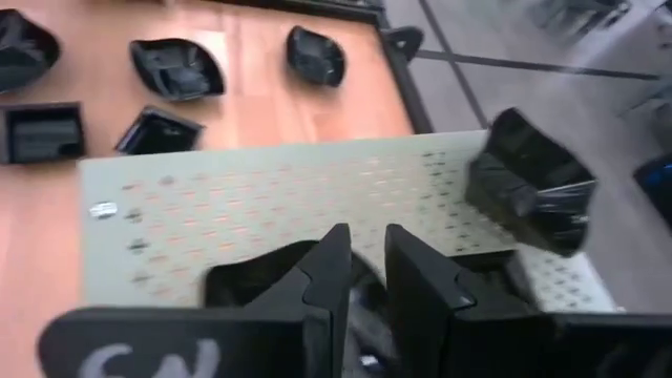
The photo places pixel 424,169 at a depth of 245 millimeters.
The photo places pixel 633,61 at a depth of 2989 millimeters.
The photo places pixel 373,305 at a depth of 166 millimeters.
The photo places pixel 414,250 at a depth of 85 millimeters.
The photo places pixel 549,41 at a depth of 2658 millimeters.
The photo places pixel 604,265 at a depth of 1669 millimeters.
